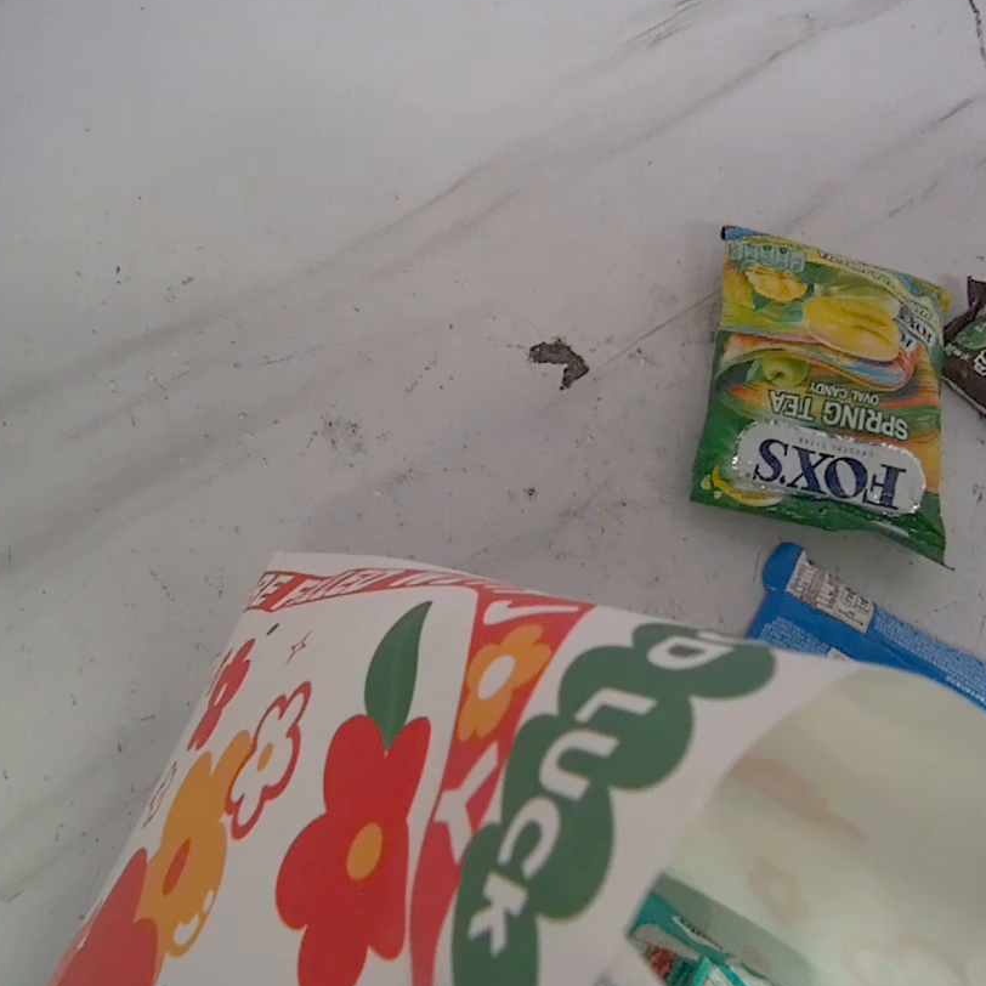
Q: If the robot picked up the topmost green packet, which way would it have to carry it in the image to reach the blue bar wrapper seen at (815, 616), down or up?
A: down
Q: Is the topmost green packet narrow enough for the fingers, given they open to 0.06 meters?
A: Nope.
